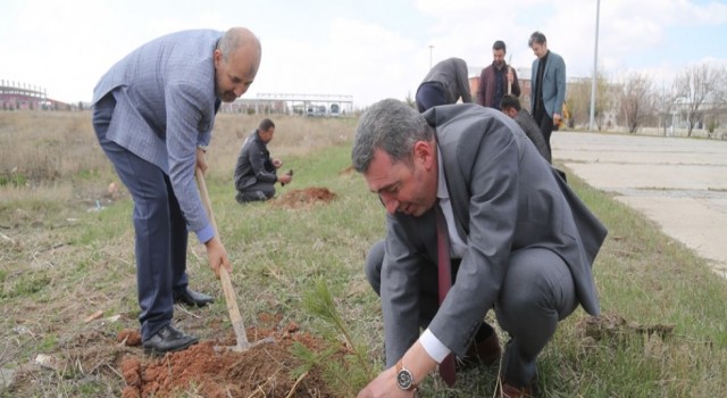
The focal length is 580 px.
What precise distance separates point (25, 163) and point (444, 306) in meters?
14.7

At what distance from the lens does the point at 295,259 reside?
4.23 m

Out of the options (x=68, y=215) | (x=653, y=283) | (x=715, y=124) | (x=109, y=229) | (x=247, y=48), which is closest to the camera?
(x=247, y=48)

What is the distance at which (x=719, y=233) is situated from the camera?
5.48 metres

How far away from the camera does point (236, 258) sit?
442cm

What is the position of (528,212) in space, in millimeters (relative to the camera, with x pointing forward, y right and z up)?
(1910, 546, -43)

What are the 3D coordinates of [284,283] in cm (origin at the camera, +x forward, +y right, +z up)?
(380, -52, -56)

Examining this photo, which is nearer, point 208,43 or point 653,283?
point 208,43

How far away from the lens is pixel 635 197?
25.0 feet

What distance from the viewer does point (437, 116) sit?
1995mm

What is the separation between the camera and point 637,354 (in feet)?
7.79

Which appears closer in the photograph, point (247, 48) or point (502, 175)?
point (502, 175)

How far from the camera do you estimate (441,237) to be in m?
2.01

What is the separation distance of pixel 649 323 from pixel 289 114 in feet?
170

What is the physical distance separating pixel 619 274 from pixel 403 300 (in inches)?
88.0

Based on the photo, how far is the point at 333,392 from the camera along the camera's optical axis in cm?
216

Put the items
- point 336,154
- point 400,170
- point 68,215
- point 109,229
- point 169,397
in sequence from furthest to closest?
point 336,154
point 68,215
point 109,229
point 169,397
point 400,170

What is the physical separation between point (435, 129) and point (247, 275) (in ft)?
7.96

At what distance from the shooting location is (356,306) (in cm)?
331

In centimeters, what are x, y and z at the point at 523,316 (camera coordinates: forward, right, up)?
(190, 52, -39)

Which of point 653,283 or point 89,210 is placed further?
point 89,210

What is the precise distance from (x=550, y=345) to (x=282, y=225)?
3.41 m

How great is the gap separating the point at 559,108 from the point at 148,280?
18.1 feet
